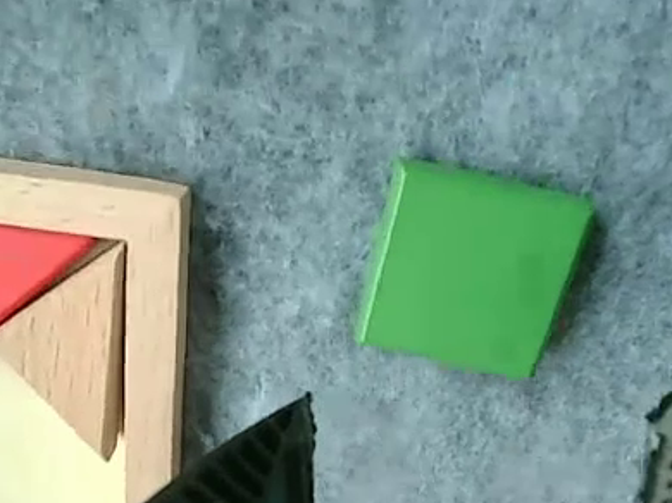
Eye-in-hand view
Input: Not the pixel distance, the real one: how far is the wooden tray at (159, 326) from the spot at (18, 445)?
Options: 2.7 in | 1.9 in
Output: 1.9 in
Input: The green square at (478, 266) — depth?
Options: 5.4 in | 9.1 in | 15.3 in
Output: 5.4 in
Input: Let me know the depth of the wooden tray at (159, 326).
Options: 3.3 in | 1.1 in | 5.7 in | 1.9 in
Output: 5.7 in
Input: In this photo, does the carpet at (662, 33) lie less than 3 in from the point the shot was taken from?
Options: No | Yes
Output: No
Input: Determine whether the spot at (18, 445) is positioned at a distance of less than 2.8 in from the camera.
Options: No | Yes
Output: No
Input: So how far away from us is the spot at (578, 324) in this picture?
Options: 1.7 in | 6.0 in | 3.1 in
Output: 6.0 in
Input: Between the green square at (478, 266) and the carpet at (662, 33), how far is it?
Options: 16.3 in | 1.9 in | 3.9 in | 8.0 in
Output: 1.9 in
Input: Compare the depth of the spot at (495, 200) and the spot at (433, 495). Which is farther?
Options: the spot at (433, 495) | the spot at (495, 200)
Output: the spot at (433, 495)
